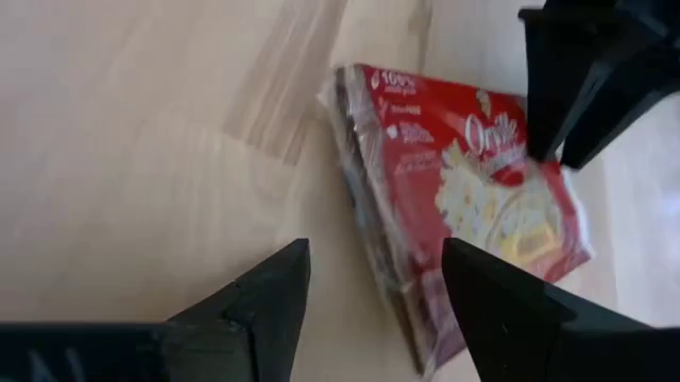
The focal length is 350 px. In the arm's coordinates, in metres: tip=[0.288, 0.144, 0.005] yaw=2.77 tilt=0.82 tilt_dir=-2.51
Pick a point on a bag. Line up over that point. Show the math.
Bag: at (466, 202)
Where the gripper would land: (345, 257)
Error right in the picture ≈ 0.054 m
Error up in the picture ≈ 0.025 m
Picture right, in the arm's axes = (cos(yaw), sin(yaw)) = (cos(2.77), sin(2.77)) = (-0.932, 0.363)
Picture up, in the arm's axes = (-sin(yaw), cos(yaw)) = (-0.363, -0.932)
Move = error right × picture right + error up × picture up = 0.054 × (-0.932, 0.363) + 0.025 × (-0.363, -0.932) = (-0.059, -0.004) m
New position = tip + move = (0.288, 0.144) + (-0.059, -0.004) = (0.229, 0.140) m
Distance to move = √((-0.059)² + (-0.004)²) = 0.059 m
Already lined up (within 0.02 m)? 0.059 ≥ 0.02, so no
